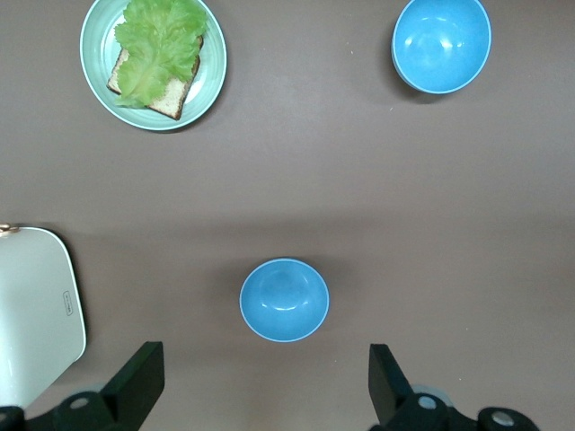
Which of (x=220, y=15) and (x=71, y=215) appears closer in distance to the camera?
(x=220, y=15)

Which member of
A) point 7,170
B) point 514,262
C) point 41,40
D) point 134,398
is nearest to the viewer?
point 134,398

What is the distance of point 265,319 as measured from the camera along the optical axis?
0.554 meters

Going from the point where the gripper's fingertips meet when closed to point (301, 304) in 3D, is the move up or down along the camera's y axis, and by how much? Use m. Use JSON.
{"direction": "down", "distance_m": 0.076}

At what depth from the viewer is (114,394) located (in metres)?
0.113

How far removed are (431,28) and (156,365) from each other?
0.552m

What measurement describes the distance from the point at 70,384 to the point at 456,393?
0.682 metres

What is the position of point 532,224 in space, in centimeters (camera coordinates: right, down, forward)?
(39.7, 0.8, 56.6)

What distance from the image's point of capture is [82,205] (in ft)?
1.762

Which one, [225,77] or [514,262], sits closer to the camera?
[225,77]

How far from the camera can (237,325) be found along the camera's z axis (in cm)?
58.5

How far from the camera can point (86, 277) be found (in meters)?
0.560

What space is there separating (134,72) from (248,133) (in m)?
0.174

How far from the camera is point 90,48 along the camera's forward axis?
0.480 m

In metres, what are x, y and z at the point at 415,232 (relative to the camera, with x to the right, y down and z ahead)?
(0.203, 0.021, 0.563)

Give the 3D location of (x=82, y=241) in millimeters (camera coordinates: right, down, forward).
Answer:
(-330, 34, 548)

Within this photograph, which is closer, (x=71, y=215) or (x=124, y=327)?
(x=71, y=215)

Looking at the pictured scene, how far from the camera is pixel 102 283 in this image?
0.563 metres

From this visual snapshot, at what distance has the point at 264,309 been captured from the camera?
561 mm

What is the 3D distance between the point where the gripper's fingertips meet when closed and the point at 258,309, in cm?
40.0

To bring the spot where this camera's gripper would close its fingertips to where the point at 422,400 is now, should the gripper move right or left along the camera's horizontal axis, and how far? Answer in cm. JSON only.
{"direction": "right", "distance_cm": 5.0}

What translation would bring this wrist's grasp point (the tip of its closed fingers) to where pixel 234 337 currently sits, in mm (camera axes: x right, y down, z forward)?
(-84, 137, 425)

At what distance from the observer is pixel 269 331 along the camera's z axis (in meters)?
0.543

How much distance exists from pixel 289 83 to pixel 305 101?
0.112 feet

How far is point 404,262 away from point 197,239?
33.9 centimetres

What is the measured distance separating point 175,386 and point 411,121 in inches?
23.21

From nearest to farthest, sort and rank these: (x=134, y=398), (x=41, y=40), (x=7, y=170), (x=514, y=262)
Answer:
(x=134, y=398) → (x=41, y=40) → (x=7, y=170) → (x=514, y=262)
